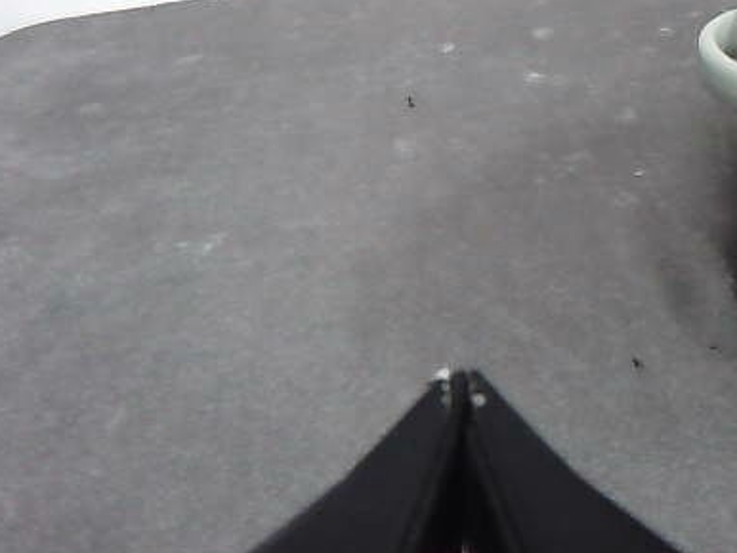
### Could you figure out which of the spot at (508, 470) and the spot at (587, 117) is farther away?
the spot at (587, 117)

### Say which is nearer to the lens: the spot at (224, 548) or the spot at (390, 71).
The spot at (224, 548).

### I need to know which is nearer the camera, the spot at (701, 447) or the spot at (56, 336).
The spot at (701, 447).

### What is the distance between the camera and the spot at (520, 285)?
Its depth is about 34.8 centimeters.

